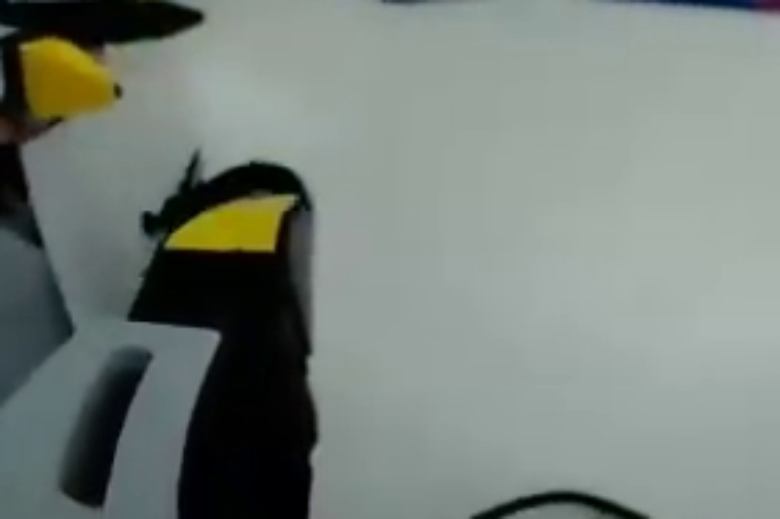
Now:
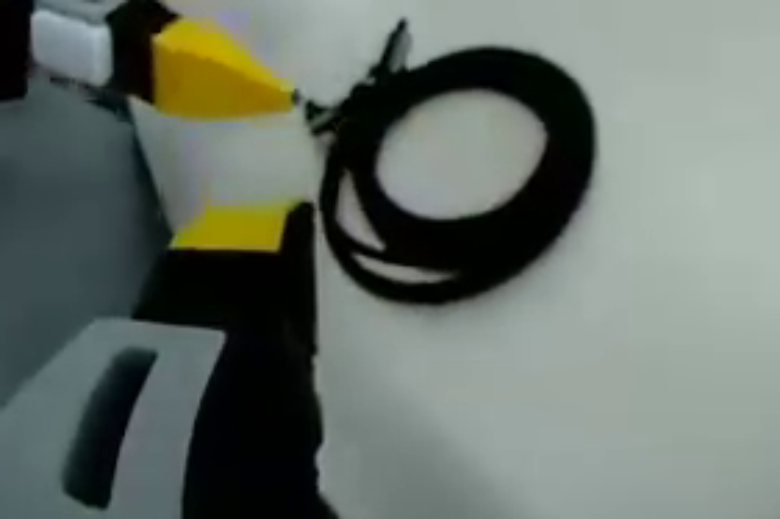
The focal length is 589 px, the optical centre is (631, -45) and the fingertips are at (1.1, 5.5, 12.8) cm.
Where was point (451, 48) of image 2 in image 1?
[232, 164]
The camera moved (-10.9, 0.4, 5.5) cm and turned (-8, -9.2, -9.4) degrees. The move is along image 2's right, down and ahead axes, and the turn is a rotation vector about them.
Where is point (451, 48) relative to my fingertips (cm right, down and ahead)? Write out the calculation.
Match in image 1: (232, 164)
Lens distortion: too large to triangulate
Depth by eye ~ 25.0 cm
Right of the camera ~ -8.0 cm
Down from the camera ~ 4.1 cm
From the fingertips = (right, down, depth) - fingertips = (-8.0, 4.1, 25.0) - (1.1, 5.5, 12.8) = (-9.1, -1.4, 12.2) cm
Between the fingers? no
